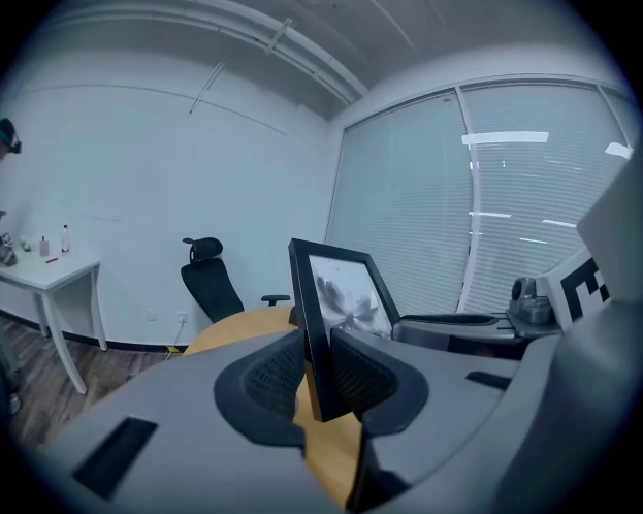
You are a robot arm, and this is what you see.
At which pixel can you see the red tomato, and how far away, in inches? I can't tell, because I don't see any red tomato.
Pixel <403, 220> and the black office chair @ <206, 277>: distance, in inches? 58.7 inches
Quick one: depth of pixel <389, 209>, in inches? 43.7 inches
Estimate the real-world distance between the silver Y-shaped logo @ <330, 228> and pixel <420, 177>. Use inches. I can't spot any silver Y-shaped logo.
